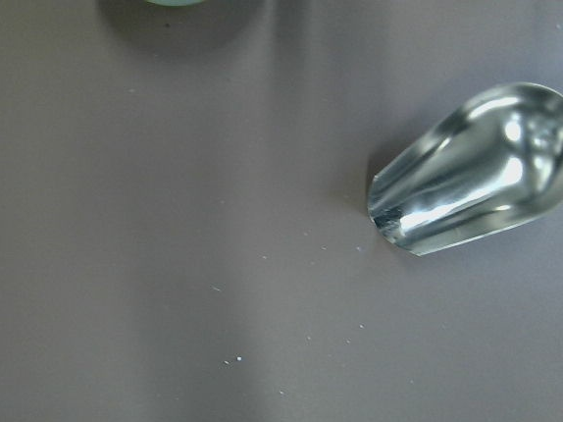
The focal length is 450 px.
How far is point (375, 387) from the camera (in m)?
0.371
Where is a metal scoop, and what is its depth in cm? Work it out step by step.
Position in the image: (470, 187)
Opposite edges: (452, 113), (490, 233)
Apparent size = sqrt((490 - 452)**2 + (233 - 113)**2) = 126 px
Actual size ~ 9.5 cm
Distance = focal length * actual size / apparent size = 450 * 9.5 / 126 = 33.9 cm
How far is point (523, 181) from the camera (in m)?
0.331
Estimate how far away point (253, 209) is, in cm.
36.7
